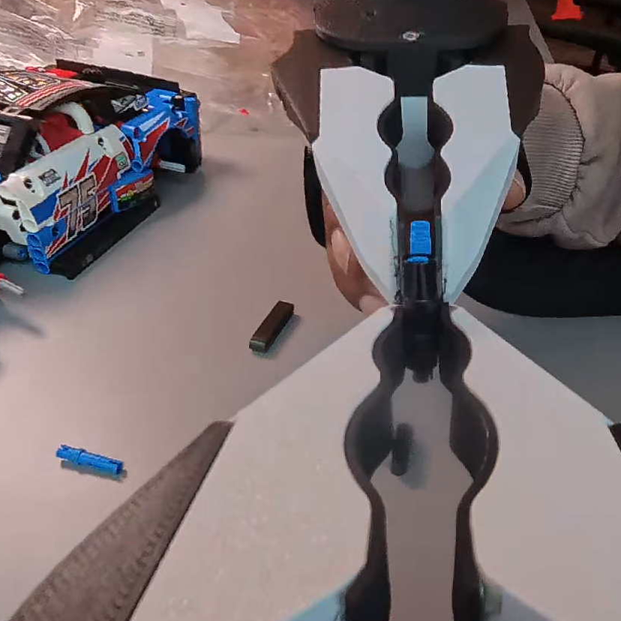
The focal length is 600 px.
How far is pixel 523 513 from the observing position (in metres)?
0.074

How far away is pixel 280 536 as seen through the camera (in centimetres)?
7.6

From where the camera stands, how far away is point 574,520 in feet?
0.233

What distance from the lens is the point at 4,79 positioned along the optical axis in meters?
0.379

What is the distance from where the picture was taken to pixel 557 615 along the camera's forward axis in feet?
0.196

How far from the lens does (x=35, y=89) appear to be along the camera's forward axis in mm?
372

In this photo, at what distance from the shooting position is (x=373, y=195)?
17.1cm

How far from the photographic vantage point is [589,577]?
6.3cm

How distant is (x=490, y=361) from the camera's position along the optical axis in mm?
106
